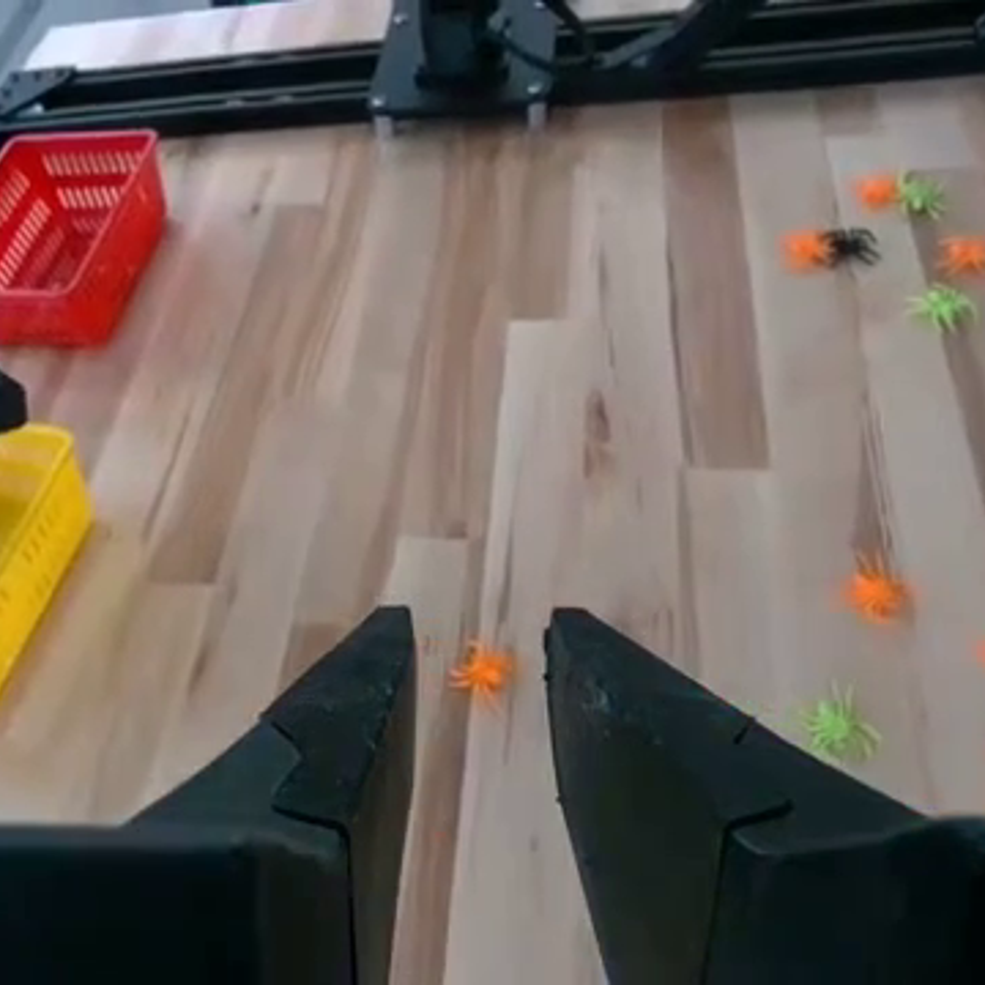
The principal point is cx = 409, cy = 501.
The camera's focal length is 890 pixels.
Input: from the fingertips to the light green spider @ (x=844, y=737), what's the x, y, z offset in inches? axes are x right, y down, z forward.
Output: (6.4, 2.9, 9.4)
